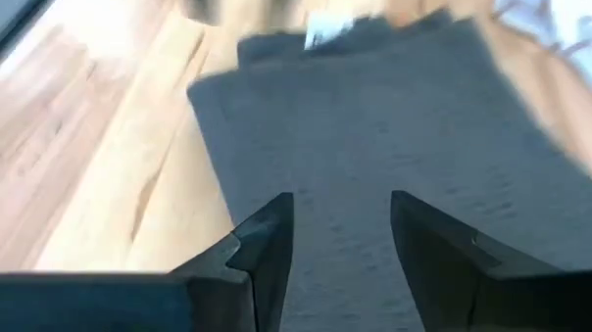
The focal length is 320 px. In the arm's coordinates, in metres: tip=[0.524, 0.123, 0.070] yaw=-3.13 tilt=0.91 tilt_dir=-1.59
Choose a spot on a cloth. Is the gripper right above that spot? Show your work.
Cloth: at (569, 12)
Going straight down, the gripper lands at: (327, 259)
Offset right in the image ≈ 0.227 m
Offset up in the image ≈ 0.225 m
Image right, in the arm's axes = (cos(yaw), sin(yaw)) = (cos(-3.13), sin(-3.13)) = (-1.000, -0.012)
Image up, in the arm's axes = (-sin(yaw), cos(yaw)) = (0.012, -1.000)
Move = offset right × image right + offset up × image up = 0.227 × (-1.000, -0.012) + 0.225 × (0.012, -1.000) = (-0.224, -0.228) m
New position = tip + move = (0.524, 0.123) + (-0.224, -0.228) = (0.300, -0.105) m
Length of the move = √((-0.224)² + (-0.228)²) = 0.320 m
Lined up (within 0.02 m)? 0.320 ≥ 0.02, so no
